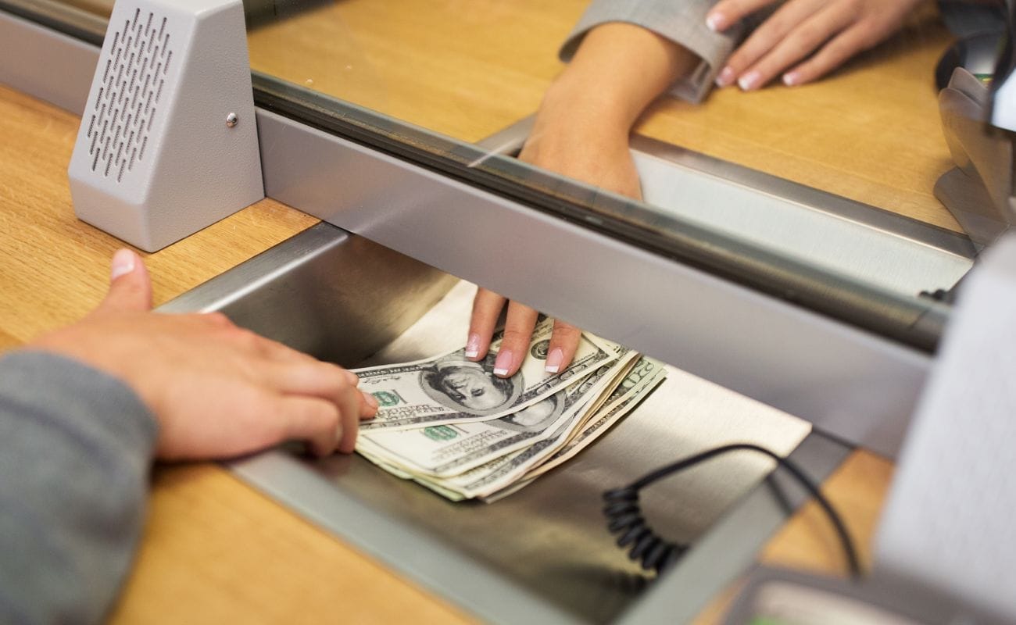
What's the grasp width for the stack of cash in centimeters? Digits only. 7.8
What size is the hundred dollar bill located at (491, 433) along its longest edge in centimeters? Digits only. 14.2
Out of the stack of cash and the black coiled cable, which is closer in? black coiled cable
